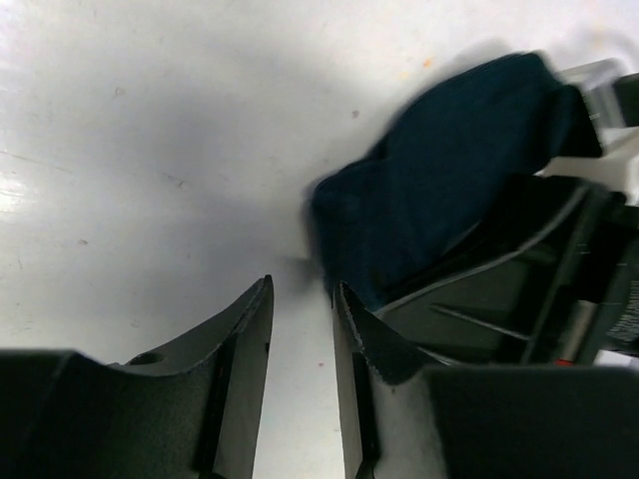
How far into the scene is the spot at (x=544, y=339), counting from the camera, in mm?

179 millimeters

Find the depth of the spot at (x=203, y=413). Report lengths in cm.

6.5 centimeters

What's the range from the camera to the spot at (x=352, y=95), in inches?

6.2 inches

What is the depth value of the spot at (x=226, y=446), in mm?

81 millimeters

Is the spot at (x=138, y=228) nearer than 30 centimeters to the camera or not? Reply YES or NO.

YES

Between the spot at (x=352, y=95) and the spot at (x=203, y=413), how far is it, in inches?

5.2 inches

